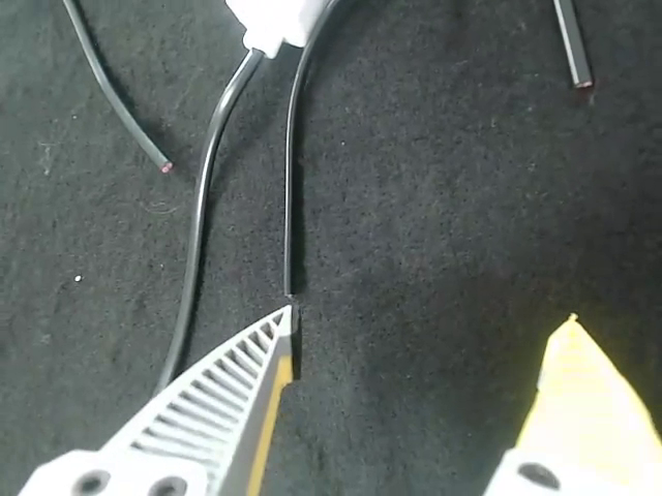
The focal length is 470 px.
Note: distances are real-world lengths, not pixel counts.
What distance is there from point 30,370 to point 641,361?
20.2 centimetres

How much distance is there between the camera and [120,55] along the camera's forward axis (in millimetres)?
179

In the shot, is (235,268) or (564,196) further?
(235,268)

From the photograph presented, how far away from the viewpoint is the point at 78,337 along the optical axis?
0.573 ft

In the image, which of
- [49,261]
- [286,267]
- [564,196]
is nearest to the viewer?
[564,196]

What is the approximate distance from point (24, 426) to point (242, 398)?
0.444 ft

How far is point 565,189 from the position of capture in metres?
0.129

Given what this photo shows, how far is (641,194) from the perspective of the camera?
12.3cm

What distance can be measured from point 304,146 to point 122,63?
83mm

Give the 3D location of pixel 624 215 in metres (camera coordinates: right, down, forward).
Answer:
(0.080, -0.007, 0.124)

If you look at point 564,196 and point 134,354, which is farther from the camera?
point 134,354

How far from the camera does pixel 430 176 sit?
140 millimetres

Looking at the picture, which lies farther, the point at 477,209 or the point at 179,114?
the point at 179,114

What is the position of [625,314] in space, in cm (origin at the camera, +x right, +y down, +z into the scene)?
(7.9, 1.9, 12.1)

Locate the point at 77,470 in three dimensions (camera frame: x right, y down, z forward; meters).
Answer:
(-0.037, 0.035, 0.072)

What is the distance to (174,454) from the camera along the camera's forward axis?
0.079 meters

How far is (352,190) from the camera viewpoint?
14.7 centimetres

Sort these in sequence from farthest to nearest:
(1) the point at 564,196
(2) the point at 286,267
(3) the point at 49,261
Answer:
(3) the point at 49,261, (2) the point at 286,267, (1) the point at 564,196

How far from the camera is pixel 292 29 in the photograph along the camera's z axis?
0.473 ft

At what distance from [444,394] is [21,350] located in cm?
15.8

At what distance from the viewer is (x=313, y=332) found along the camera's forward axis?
0.482 feet

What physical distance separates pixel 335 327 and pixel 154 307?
0.217 feet

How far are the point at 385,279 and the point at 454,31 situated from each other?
77 millimetres
